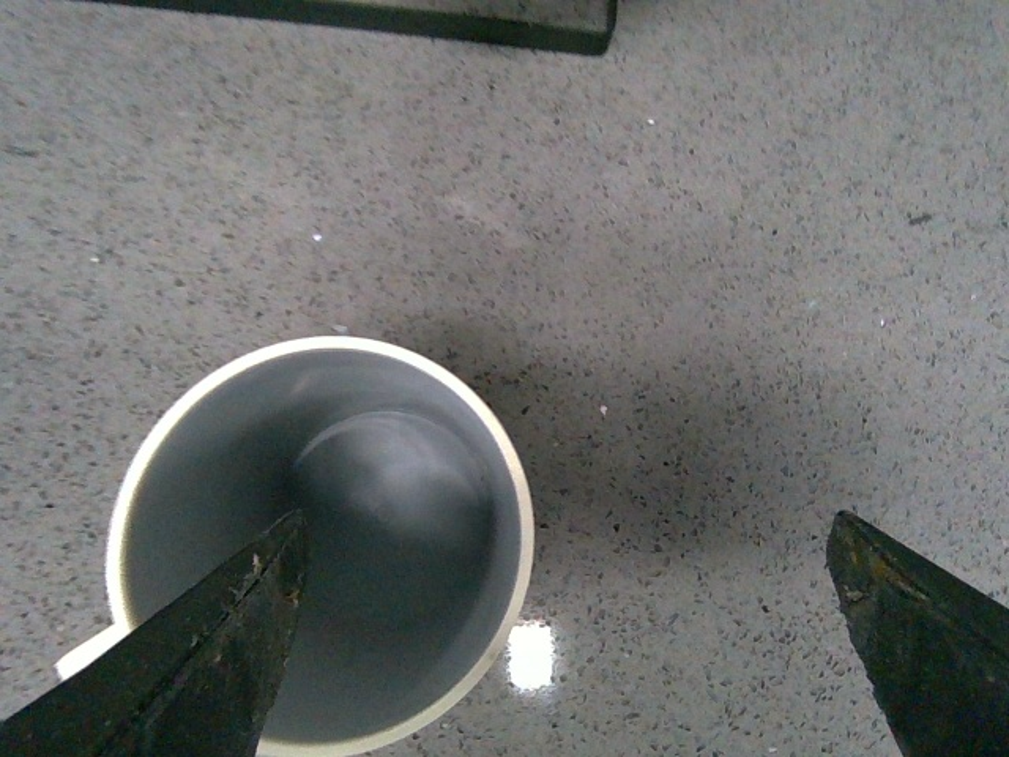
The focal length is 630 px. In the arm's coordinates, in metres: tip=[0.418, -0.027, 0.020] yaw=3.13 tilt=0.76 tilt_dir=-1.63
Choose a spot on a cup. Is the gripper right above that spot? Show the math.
Cup: pixel (349, 429)
Spot straight below the gripper: (536, 529)
Gap right in the picture: about -0.055 m
Gap up in the picture: about 0.033 m
Picture right, in the arm's axes = (cos(yaw), sin(yaw)) = (cos(3.13), sin(3.13)) = (-1.000, 0.012)
Picture up, in the arm's axes = (-sin(yaw), cos(yaw)) = (-0.012, -1.000)
Move = gap right * picture right + gap up * picture up = -0.055 * (-1.000, 0.012) + 0.033 * (-0.012, -1.000) = (0.055, -0.034) m
Goal = tip + move = (0.418, -0.027) + (0.055, -0.034) = (0.473, -0.061) m
Length of the move = sqrt(0.055^2 + (-0.034)^2) = 0.065 m
Lined up (within 0.02 m)? 0.065 >= 0.02, so no
